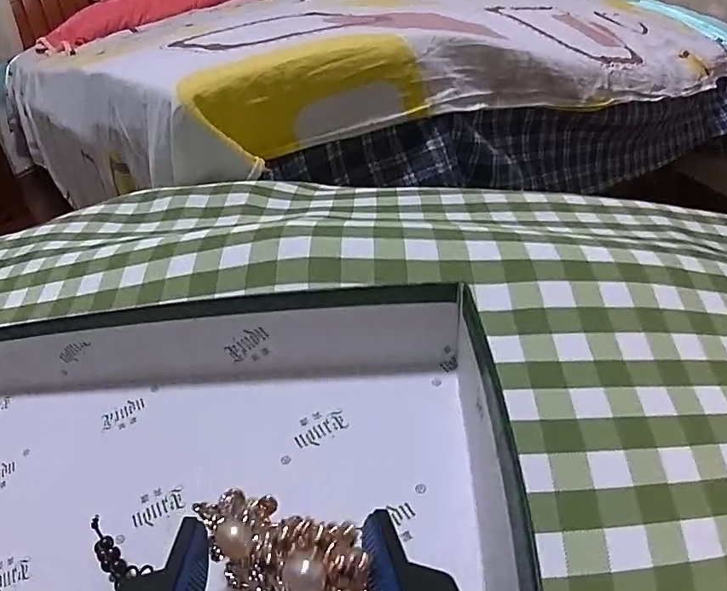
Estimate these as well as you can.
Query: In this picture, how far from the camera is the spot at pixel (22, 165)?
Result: About 1.846 m
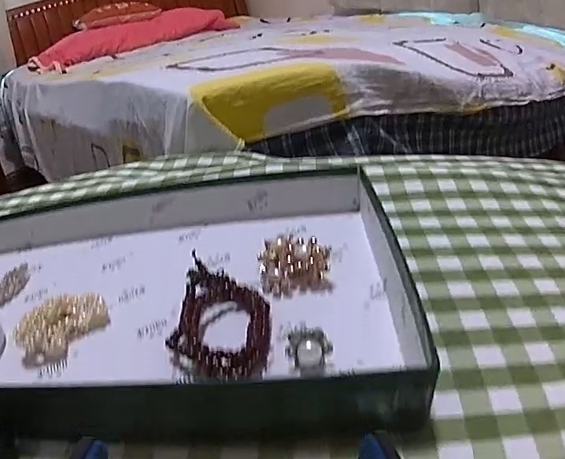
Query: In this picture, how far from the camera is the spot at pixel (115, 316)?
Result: About 0.267 m
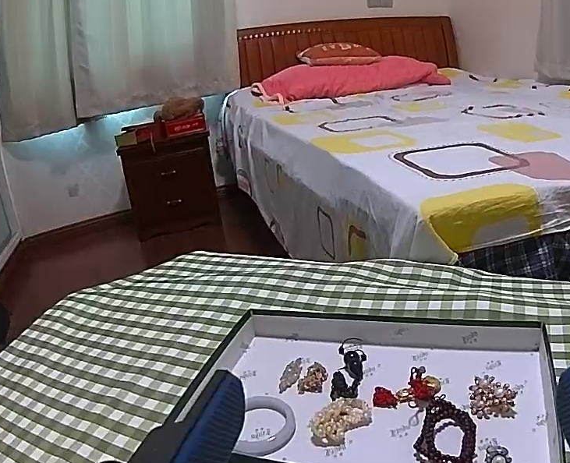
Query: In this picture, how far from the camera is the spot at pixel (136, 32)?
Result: About 2.303 m
